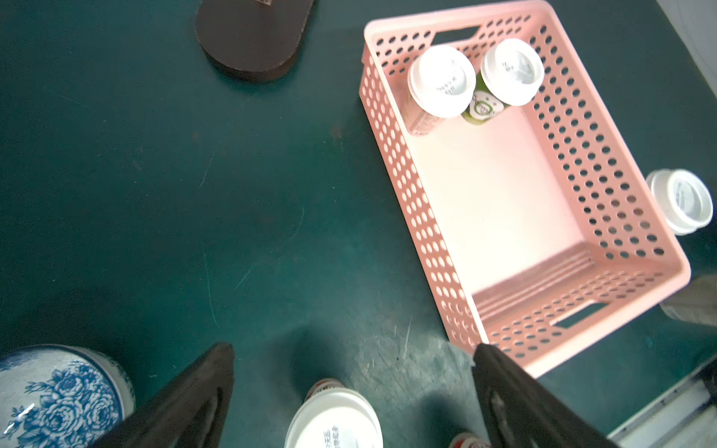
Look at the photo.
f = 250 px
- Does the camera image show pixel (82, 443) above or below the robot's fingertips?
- below
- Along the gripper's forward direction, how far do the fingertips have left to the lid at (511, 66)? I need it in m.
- 0.260 m
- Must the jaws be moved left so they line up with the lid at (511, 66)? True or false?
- false
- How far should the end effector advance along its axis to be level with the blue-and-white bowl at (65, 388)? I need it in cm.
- 6.1 cm
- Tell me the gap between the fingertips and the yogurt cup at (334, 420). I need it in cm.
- 11.8 cm
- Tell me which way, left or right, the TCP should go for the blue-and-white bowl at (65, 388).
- left
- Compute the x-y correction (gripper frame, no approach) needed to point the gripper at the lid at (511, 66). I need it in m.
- 0.177 m right, 0.102 m up
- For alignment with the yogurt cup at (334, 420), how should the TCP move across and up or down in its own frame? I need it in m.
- 0.014 m left, 0.112 m down
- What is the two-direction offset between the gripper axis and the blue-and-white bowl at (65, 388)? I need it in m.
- 0.236 m left, 0.122 m down
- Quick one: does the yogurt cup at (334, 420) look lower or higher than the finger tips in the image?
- lower
